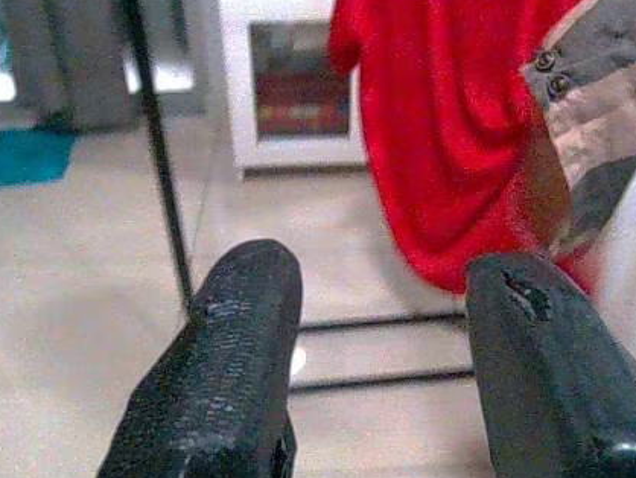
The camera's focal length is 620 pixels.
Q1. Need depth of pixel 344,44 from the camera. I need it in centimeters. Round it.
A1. 85

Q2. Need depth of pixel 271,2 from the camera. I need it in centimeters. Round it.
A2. 128

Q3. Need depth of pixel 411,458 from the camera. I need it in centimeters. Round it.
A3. 94

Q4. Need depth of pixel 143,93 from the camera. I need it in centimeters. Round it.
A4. 76

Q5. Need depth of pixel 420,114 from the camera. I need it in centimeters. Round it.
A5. 84

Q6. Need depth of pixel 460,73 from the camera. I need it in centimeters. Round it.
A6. 77

